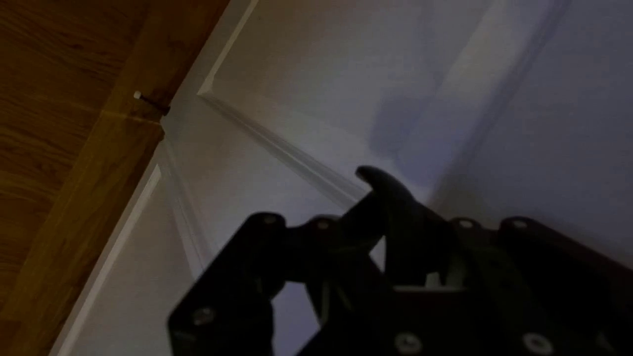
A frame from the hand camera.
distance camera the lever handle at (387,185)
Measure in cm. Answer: 15.9cm
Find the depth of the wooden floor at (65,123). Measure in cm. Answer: 81.1cm
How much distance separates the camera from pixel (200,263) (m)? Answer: 0.441m
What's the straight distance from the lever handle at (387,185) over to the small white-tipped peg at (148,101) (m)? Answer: 0.855m
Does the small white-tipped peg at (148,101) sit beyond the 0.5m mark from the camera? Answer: Yes
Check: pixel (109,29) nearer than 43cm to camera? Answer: No
